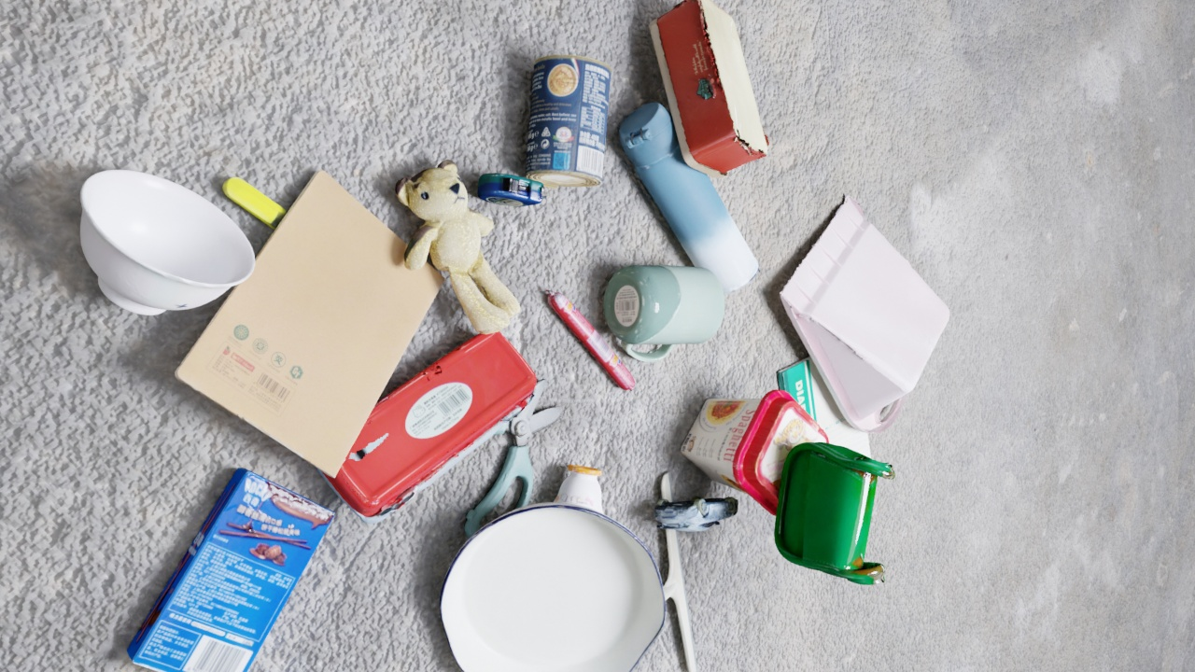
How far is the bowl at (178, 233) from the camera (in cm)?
60.6
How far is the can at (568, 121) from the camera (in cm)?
81.5
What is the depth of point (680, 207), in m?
0.887
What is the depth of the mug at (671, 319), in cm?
89.9
